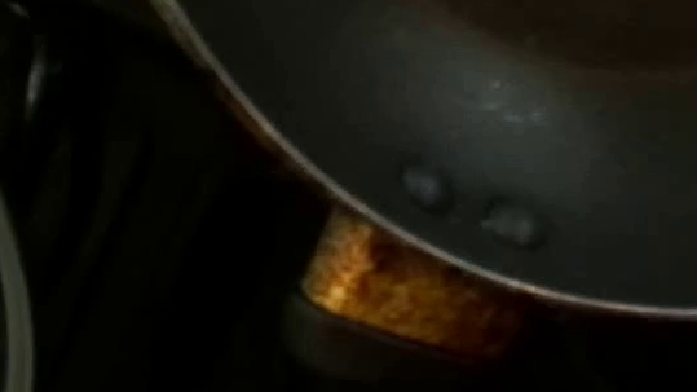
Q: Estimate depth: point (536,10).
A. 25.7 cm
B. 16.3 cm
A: B
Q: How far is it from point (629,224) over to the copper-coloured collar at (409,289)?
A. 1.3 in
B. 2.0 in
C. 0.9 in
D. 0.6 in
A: A
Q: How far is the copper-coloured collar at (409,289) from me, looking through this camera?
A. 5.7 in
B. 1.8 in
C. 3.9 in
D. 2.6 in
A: A
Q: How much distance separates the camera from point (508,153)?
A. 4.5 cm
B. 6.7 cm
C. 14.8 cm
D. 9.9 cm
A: C
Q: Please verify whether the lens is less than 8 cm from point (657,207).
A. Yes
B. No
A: B
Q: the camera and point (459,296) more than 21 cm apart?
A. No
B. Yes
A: A
